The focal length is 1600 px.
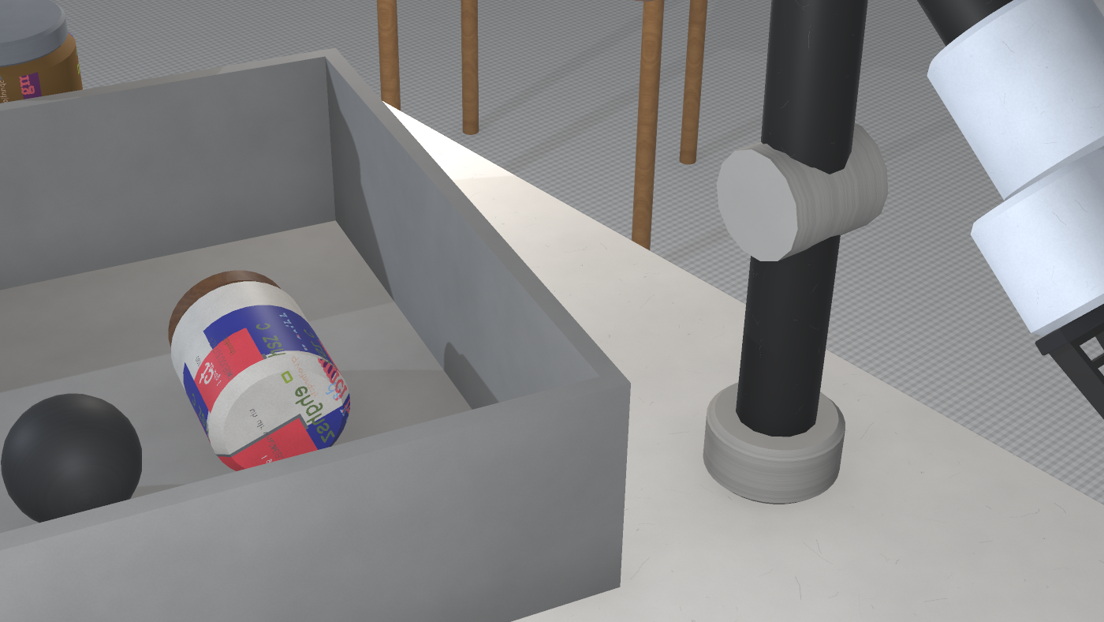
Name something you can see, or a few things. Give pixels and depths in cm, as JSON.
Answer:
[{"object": "ball", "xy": [70, 457], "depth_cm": 75.6}]

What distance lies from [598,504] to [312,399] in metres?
0.167

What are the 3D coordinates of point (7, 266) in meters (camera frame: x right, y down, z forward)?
(-0.332, -0.027, 0.976)

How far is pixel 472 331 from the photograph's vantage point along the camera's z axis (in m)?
0.856

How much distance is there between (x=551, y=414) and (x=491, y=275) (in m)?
0.134

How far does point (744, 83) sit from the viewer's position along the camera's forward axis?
9.669ft

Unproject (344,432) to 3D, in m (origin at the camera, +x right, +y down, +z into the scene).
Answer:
(-0.112, 0.065, 0.867)

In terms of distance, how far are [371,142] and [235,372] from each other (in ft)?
0.686

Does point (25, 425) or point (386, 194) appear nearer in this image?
point (25, 425)

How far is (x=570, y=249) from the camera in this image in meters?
1.041

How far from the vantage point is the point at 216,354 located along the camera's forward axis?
0.811m

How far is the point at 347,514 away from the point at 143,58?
248.0 cm

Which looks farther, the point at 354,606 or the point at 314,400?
the point at 314,400

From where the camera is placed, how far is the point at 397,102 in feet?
7.608

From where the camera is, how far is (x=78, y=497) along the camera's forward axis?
0.760 metres

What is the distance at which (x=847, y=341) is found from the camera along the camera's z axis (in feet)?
7.316

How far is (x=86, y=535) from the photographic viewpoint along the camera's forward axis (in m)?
0.621

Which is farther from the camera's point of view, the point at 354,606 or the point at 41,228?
the point at 41,228
